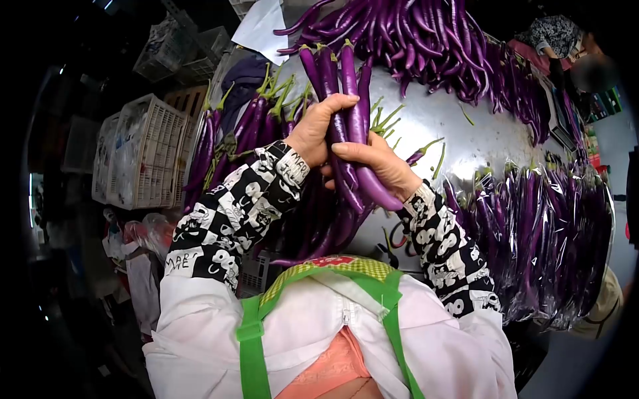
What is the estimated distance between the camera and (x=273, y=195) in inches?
10.58

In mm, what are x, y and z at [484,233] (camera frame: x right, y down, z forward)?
(398, 88, 419)

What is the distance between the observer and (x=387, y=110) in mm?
534

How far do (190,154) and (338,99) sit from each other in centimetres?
55.7

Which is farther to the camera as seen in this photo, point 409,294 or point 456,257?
point 456,257

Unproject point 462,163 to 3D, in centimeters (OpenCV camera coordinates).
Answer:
(40.3, -11.0, 52.9)

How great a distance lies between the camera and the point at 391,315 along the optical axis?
189mm

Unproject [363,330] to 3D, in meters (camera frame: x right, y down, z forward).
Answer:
(0.033, 0.133, 0.174)

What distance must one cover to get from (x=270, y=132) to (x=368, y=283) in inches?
15.20

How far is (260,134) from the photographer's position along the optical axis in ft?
1.517

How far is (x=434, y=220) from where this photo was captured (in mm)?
267

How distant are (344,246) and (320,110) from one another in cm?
33.0

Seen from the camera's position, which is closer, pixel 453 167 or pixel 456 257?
pixel 456 257

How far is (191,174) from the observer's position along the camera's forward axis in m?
0.536

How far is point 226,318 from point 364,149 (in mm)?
254

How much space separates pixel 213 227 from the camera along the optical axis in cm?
24.2

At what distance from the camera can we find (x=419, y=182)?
0.868 ft

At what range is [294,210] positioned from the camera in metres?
0.440

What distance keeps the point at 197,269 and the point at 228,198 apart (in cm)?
10.2

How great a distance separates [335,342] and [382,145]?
255mm

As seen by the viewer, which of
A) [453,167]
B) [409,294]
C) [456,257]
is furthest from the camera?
[453,167]

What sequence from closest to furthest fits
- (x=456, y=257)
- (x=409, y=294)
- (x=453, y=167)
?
1. (x=409, y=294)
2. (x=456, y=257)
3. (x=453, y=167)
